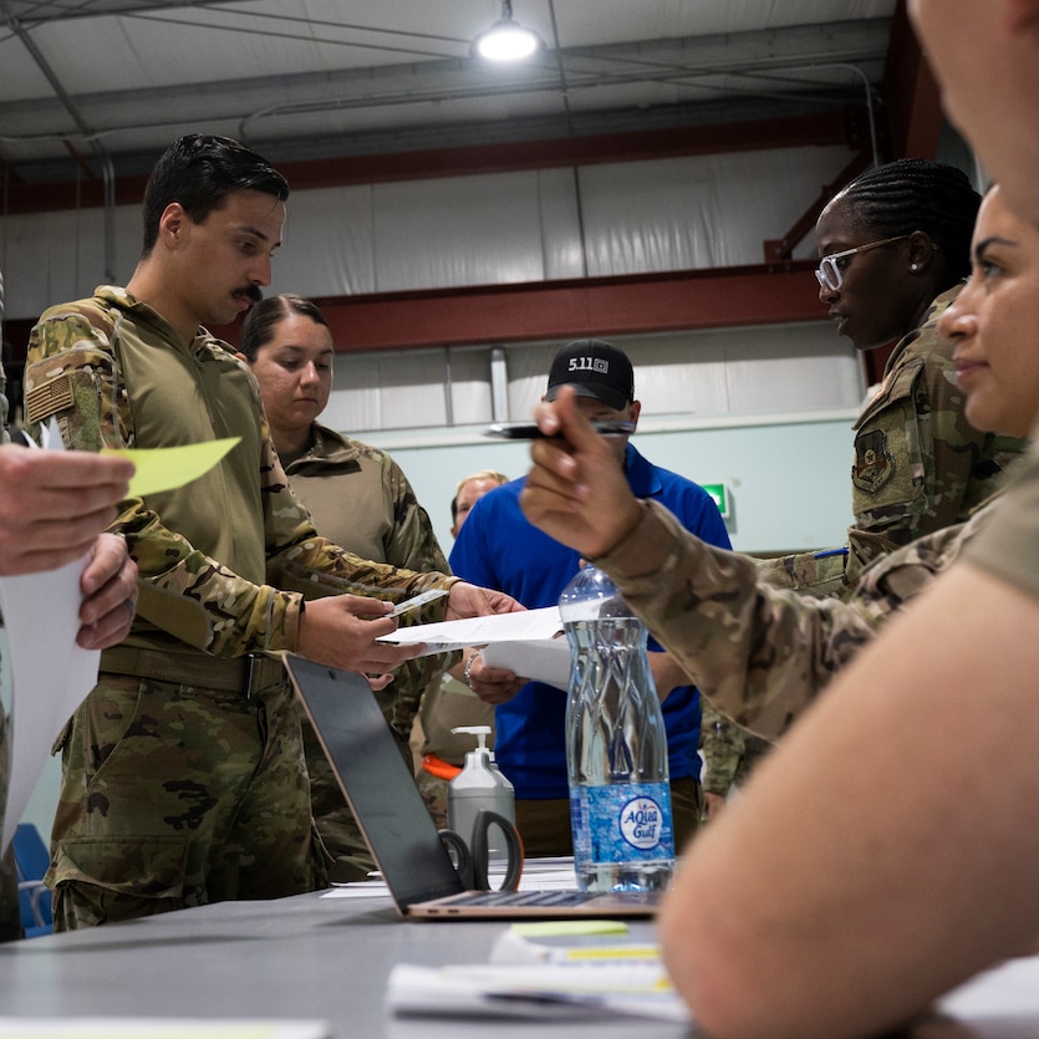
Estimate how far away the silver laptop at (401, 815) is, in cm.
147.7
